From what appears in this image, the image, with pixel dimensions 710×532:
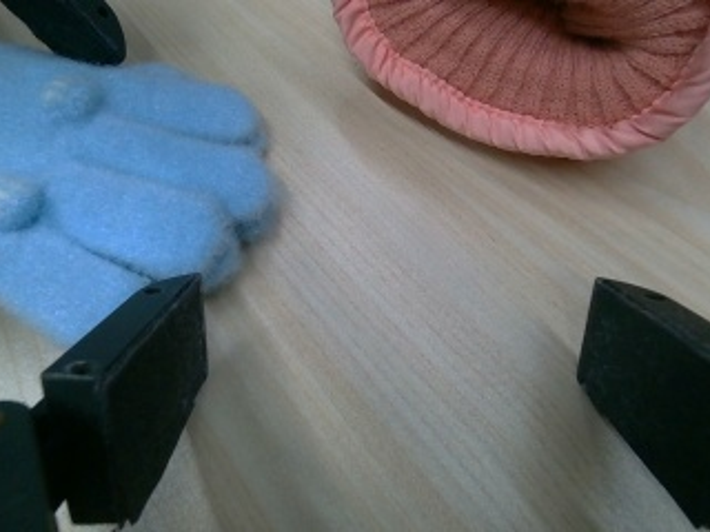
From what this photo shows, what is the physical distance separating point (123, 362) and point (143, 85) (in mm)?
84

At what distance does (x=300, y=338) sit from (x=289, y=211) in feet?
0.112

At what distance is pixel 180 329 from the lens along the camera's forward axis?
0.076 m

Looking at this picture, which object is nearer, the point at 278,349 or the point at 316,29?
the point at 278,349

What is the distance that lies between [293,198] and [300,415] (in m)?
0.055

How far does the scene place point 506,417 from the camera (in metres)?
0.100

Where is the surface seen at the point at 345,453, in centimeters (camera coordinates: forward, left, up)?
(9.6, 0.2, -3.7)

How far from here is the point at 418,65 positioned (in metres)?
0.130

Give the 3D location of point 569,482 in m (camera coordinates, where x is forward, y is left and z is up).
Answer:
(0.094, -0.042, -0.042)

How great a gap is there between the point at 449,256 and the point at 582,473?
0.176 feet

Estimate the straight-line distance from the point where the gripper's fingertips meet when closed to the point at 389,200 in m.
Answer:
0.027

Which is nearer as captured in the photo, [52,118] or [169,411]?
[169,411]

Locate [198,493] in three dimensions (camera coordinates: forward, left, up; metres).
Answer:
(0.092, 0.030, -0.044)

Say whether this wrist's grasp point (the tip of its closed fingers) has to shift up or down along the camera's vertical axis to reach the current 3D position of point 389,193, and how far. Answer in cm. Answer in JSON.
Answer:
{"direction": "up", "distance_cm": 2.5}

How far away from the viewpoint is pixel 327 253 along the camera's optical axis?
0.118 m

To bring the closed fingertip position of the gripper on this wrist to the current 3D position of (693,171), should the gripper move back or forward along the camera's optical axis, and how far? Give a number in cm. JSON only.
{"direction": "forward", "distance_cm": 2.0}

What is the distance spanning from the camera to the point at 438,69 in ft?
0.422

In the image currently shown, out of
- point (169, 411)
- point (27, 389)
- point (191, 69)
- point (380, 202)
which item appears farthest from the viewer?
point (191, 69)

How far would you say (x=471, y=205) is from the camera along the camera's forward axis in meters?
0.125

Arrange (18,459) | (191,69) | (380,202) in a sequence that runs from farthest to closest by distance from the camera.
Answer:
(191,69)
(380,202)
(18,459)

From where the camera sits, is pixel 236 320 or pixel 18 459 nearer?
pixel 18 459

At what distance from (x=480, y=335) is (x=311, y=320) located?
1.50 inches

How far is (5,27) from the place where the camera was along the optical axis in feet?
0.519

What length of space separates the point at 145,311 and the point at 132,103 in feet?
0.220

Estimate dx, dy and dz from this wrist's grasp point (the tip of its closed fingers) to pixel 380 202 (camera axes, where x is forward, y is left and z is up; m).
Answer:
(0.013, 0.000, 0.023)

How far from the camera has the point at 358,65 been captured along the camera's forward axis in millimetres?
150

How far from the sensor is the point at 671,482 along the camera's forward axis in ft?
0.227
